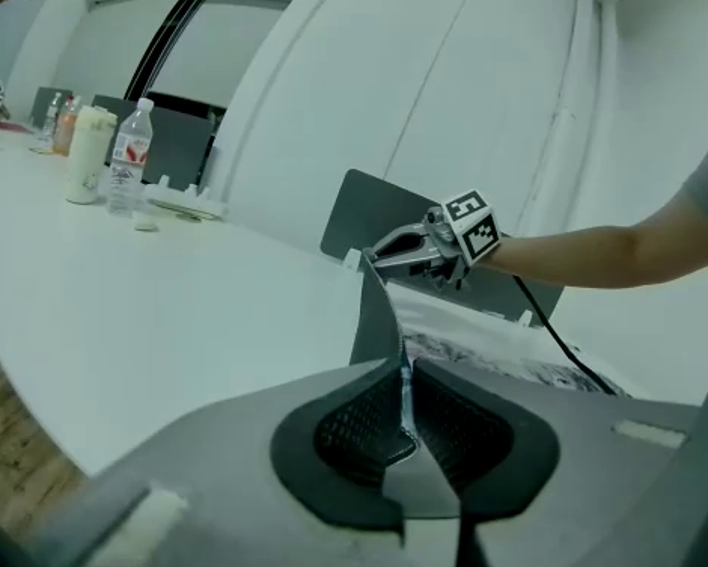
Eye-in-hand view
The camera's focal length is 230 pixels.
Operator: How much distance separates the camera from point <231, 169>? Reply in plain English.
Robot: Roughly 64.6 centimeters from the viewpoint.
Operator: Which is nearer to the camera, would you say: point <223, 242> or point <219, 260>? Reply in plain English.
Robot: Point <219, 260>, by the look of it.
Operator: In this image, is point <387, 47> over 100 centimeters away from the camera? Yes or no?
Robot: No.
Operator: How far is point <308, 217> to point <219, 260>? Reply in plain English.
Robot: 34.6 centimeters or so.
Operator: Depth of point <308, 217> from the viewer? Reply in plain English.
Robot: That's 69.4 centimeters.
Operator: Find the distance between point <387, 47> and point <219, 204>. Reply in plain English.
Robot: About 73.1 centimeters.
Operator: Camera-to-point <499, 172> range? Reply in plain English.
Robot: The camera is 60.8 centimeters from point <499, 172>.
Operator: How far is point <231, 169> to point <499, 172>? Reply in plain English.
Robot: Approximately 89.1 centimeters.
